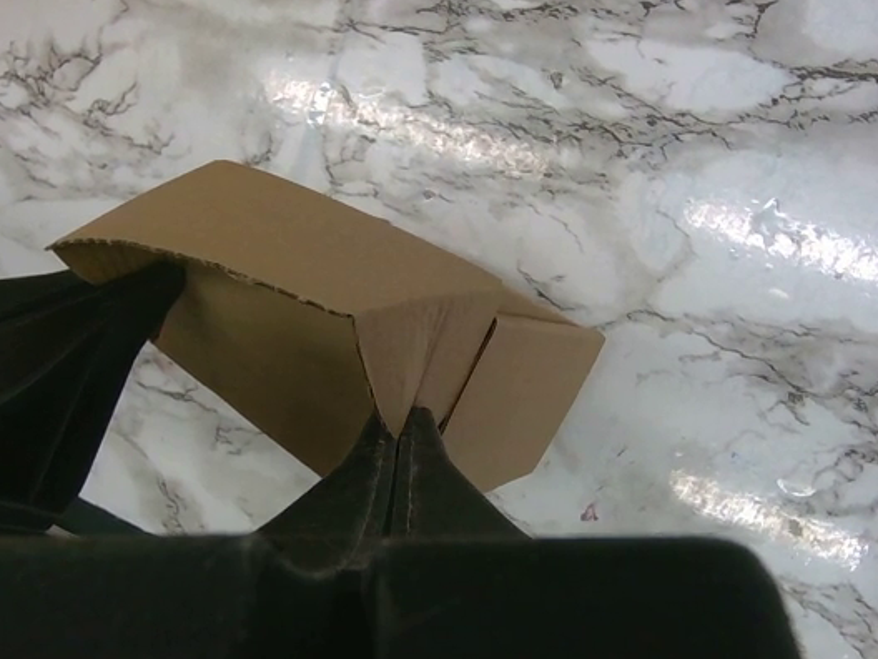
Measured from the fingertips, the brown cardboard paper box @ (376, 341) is 2.3 cm away.
